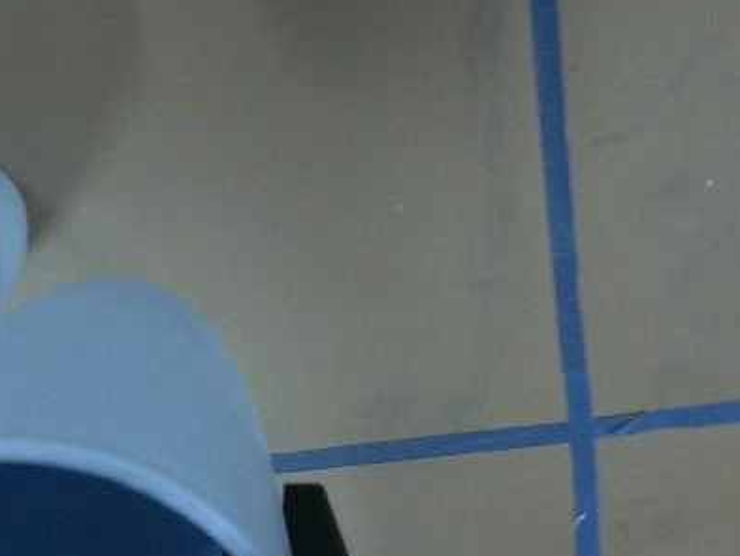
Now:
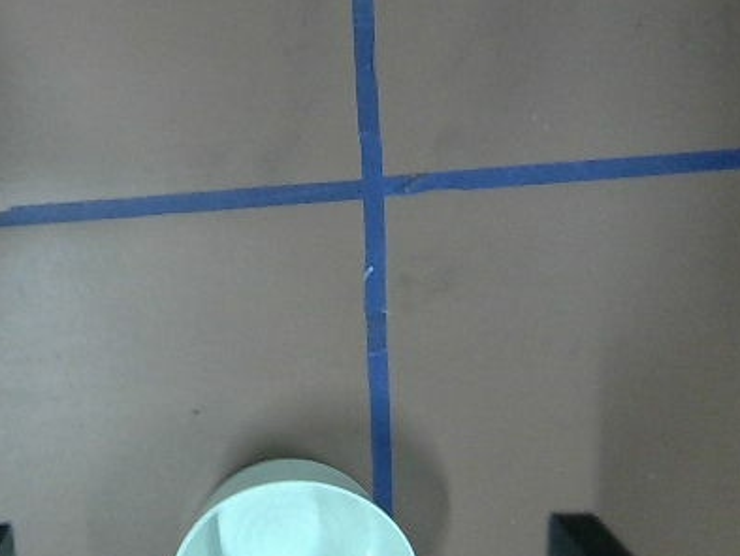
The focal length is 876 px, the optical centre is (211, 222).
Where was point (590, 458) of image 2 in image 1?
out of view
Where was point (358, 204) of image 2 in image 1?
[564, 448]
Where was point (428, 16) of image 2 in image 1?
[641, 239]
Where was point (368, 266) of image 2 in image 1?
[578, 514]
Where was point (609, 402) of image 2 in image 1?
out of view
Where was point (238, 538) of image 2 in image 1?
out of view
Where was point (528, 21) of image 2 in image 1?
out of view
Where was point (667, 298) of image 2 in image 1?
out of view
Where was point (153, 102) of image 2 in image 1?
[320, 350]
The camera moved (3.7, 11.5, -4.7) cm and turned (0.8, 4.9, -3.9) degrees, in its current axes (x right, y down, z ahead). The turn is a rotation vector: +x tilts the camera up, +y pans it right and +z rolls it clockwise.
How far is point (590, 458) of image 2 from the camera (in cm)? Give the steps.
Match in image 1: out of view, so can't triangulate
Depth by eye ≈ 44.3 cm
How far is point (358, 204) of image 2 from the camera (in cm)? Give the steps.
Match in image 1: (564, 448)
Lens distortion: small
Without the rotation = (564, 448) rotated by (-0.8, -4.9, 3.9) degrees = (465, 475)
Parallax in y = 475 - 204 = 271 px
Pixels from centre = 475 - 222 = 253 px
Depth = (focal length × move down - pixels from centre × move ahead) / parallax = (876 × 11.5 - 253 × (-4.7)) / 271 = (10074 - (-1189.1)) / 271 = 11263.1 / 271 = 41.6 cm
